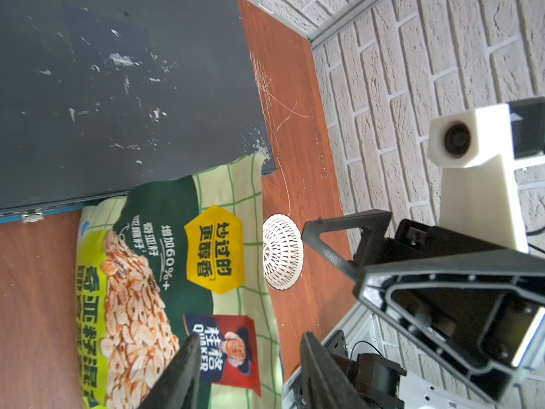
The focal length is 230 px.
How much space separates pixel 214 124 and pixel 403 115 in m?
0.51

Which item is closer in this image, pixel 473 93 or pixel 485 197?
pixel 485 197

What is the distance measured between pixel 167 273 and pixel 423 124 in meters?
0.65

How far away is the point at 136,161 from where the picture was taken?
235 mm

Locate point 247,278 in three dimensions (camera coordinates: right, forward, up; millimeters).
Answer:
(-14, 126, -39)

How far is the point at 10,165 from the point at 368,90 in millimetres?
725

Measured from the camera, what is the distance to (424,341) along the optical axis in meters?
0.12

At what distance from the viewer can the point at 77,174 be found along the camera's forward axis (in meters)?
0.20

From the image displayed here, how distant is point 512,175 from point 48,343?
374 mm

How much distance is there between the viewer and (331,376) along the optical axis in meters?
0.07

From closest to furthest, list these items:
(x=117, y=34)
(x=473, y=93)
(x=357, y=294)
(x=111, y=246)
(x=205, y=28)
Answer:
(x=357, y=294) < (x=111, y=246) < (x=117, y=34) < (x=205, y=28) < (x=473, y=93)

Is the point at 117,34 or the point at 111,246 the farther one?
the point at 117,34

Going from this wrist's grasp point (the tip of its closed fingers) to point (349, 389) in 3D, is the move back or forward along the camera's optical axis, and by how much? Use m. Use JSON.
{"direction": "back", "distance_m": 0.030}

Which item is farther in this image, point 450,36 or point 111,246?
point 450,36

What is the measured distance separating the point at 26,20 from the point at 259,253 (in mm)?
276

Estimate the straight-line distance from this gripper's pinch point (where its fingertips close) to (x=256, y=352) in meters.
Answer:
0.04

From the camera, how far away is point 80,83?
0.681 feet

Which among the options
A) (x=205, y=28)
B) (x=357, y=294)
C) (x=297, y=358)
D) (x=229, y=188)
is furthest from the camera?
(x=297, y=358)

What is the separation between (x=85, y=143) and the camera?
20.3 centimetres

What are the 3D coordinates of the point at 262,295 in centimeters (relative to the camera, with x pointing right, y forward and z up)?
(-0.6, 11.9, -4.5)

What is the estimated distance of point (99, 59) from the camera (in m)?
0.22

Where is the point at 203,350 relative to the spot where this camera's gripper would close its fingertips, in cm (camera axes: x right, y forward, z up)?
(-3.4, 3.9, -3.0)

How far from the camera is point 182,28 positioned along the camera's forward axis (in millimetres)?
305

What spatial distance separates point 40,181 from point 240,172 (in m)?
0.18

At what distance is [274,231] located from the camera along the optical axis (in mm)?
410

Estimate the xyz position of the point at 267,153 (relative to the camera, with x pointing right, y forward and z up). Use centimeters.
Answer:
(-1.1, 39.9, 8.1)

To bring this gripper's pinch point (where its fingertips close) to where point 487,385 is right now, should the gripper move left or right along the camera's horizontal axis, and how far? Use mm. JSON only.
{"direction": "right", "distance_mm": 113}
